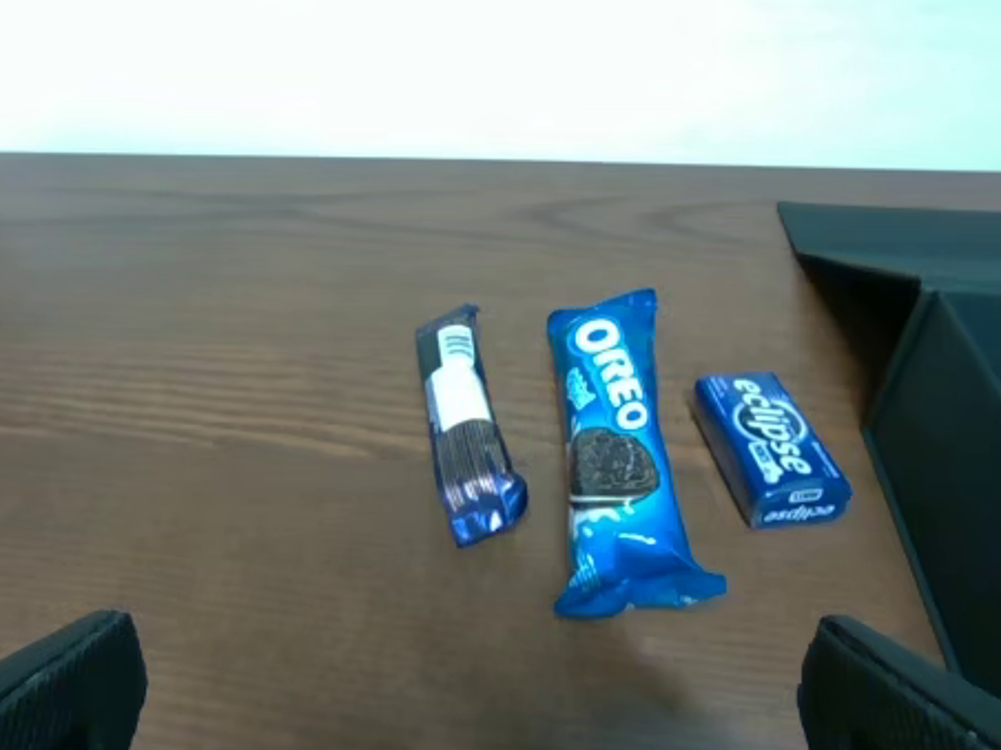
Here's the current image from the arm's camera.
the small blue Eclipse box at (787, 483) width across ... 4 cm
